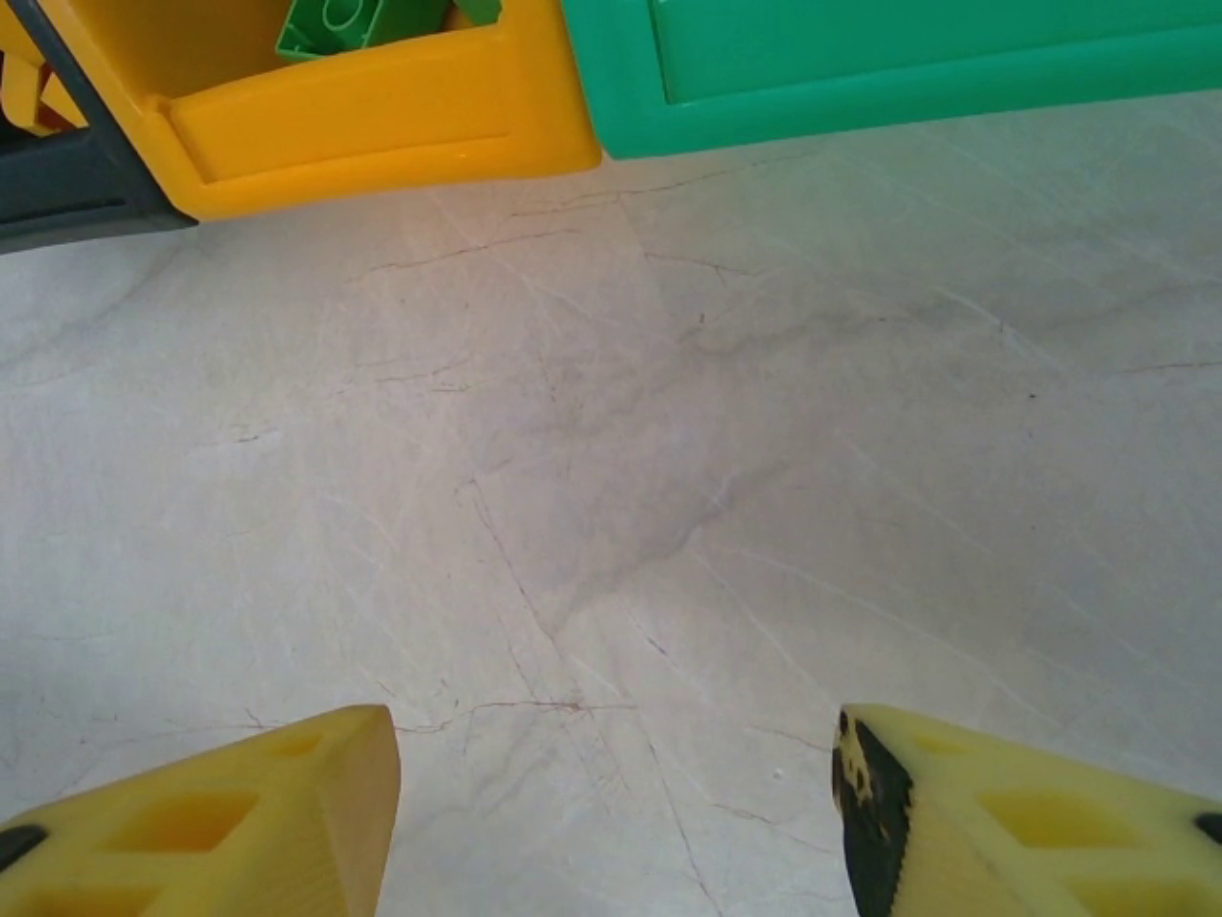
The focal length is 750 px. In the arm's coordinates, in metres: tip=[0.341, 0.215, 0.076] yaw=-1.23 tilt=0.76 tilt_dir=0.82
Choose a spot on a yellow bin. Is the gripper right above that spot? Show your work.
Yellow bin: at (239, 128)
Going straight down, the gripper lands at: (740, 692)
Error right in the picture ≈ -0.103 m
Error up in the picture ≈ 0.129 m
Picture right, in the arm's axes = (cos(yaw), sin(yaw)) = (cos(-1.23), sin(-1.23)) = (0.334, -0.942)
Picture up, in the arm's axes = (-sin(yaw), cos(yaw)) = (0.942, 0.334)
Move = error right × picture right + error up × picture up = -0.103 × (0.334, -0.942) + 0.129 × (0.942, 0.334) = (0.087, 0.140) m
New position = tip + move = (0.341, 0.215) + (0.087, 0.140) = (0.428, 0.355) m
Distance to move = √(0.087² + 0.140²) = 0.165 m
Lined up (within 0.02 m)? 0.165 ≥ 0.02, so no
